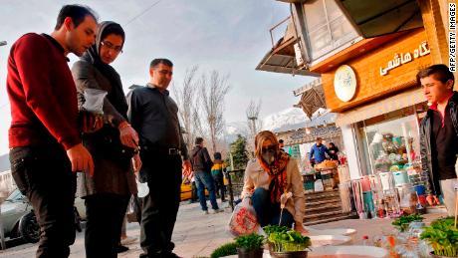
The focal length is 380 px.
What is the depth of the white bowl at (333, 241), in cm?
323.0
